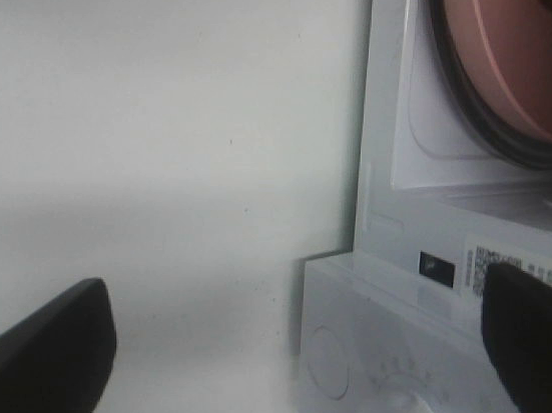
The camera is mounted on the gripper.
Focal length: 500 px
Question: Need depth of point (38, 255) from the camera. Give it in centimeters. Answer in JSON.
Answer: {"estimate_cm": 23.1}

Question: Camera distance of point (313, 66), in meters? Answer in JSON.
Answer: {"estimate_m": 0.282}

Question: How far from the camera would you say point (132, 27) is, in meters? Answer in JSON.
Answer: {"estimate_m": 0.230}

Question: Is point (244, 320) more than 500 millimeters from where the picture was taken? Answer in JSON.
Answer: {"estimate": false}

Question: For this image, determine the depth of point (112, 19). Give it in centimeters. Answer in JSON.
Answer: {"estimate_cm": 22.5}

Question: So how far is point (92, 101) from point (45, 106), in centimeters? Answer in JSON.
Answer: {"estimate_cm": 1.9}

